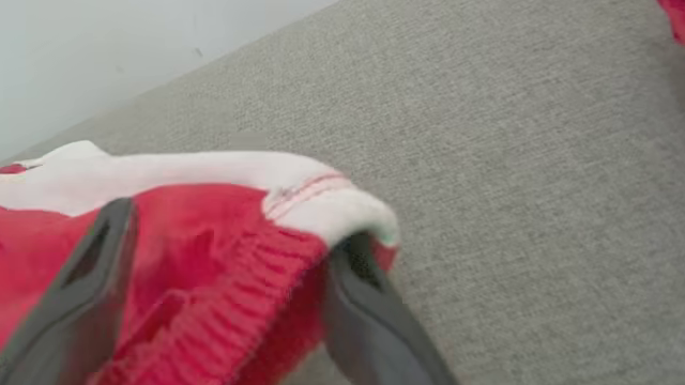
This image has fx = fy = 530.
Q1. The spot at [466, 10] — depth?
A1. The spot at [466, 10] sits about 23.6 cm away.

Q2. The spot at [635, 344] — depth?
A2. The spot at [635, 344] sits about 12.0 cm away.

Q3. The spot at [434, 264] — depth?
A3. The spot at [434, 264] sits about 14.7 cm away.

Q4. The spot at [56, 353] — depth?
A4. The spot at [56, 353] sits about 6.7 cm away.

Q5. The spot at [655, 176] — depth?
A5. The spot at [655, 176] sits about 14.5 cm away.

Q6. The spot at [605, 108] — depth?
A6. The spot at [605, 108] sits about 16.6 cm away.

